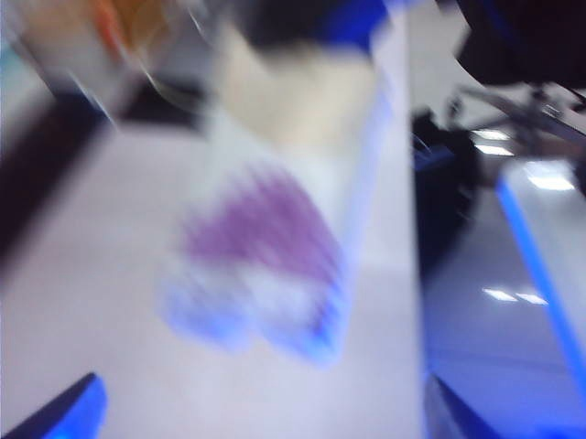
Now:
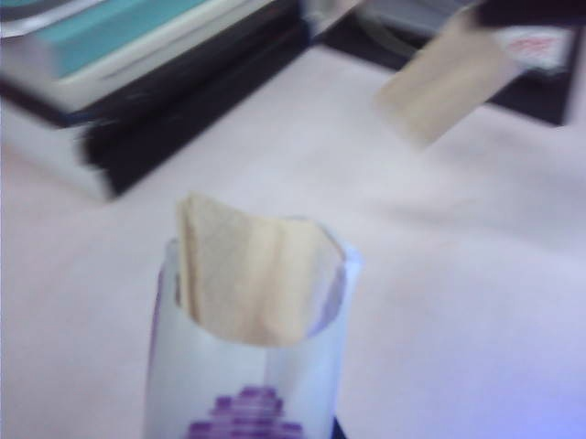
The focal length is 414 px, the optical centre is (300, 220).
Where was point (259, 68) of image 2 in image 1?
[52, 176]
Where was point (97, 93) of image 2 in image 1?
out of view
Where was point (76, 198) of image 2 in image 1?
out of view
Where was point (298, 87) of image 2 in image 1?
[103, 180]
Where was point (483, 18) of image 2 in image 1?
moved
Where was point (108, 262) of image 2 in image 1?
out of view
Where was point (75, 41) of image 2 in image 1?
out of view
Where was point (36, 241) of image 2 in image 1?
out of view
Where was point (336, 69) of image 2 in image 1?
[142, 145]
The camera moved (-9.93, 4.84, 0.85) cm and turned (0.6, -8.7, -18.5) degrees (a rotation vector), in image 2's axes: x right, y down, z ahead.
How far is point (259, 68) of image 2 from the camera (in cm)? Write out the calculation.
Same point in image 1: (52, 176)
Lens distortion: small
With the camera's turn undone = (52, 176) rotated by (-0.6, 8.7, 18.5) degrees = (154, 122)
Shift in x = 154 - 259 = -105 px
Pixels from centre = 154 - 300 = -146 px
Depth = (focal length × move right - pixels from centre × move ahead) / shift = (414 × (-9.93) - (-146) × 0.85) / (-105) = (-4111.02 - (-124.1)) / (-105) = -3986.92 / (-105) = 38.0 cm
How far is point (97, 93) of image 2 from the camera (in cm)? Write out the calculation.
Same point in image 1: out of view, so can't triangulate
Depth by eye ≈ 28.0 cm
